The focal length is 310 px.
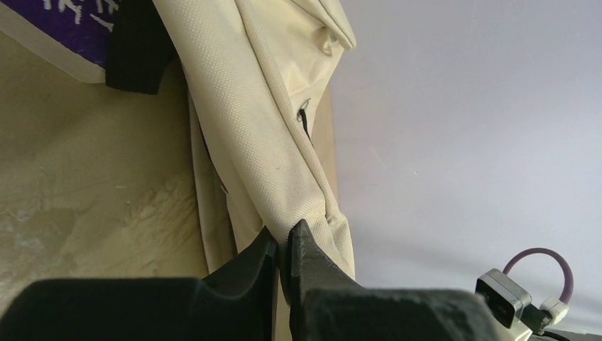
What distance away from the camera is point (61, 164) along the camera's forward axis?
0.163 m

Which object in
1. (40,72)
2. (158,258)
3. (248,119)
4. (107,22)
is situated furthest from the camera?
(158,258)

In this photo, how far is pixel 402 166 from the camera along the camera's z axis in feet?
2.064

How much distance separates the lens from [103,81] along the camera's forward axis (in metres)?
0.180

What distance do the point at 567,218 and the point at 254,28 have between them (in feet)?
2.252

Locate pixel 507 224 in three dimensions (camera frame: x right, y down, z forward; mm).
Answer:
(413, 103, 617)

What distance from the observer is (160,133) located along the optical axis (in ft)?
0.733

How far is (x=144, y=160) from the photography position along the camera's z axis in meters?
0.212

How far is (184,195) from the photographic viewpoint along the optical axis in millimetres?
253

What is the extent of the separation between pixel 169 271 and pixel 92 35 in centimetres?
17.4

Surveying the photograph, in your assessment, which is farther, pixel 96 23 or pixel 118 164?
pixel 118 164

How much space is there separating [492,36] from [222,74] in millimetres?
492

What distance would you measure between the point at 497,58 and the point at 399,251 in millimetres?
472

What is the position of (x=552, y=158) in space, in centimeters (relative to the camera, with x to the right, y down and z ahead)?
(42.8, -2.6, 52.3)

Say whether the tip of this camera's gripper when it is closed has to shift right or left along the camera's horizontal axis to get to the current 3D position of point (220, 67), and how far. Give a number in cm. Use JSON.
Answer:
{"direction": "left", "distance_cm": 2.7}

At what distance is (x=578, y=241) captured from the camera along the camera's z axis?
0.589 metres

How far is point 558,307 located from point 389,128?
38.5cm

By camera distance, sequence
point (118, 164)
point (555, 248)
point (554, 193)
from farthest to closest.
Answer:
point (555, 248), point (554, 193), point (118, 164)

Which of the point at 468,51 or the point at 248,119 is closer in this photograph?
the point at 248,119

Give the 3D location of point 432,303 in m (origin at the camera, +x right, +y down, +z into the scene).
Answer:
(0.013, 0.014, 0.032)

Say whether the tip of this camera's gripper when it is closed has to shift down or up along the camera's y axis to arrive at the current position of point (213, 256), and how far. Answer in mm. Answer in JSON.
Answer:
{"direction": "down", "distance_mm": 52}

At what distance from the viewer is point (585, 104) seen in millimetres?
466

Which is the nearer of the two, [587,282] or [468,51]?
[468,51]

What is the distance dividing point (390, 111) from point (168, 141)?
44.5cm

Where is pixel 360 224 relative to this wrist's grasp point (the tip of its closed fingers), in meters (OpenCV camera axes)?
(0.141, 0.099, 0.598)

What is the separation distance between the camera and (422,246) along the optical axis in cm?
72.1

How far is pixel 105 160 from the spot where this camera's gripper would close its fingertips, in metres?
0.126
